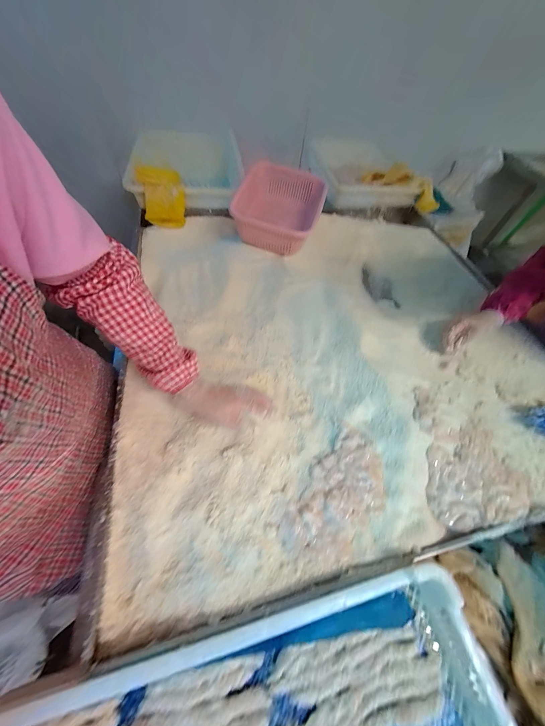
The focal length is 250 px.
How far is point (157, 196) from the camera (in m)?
0.633
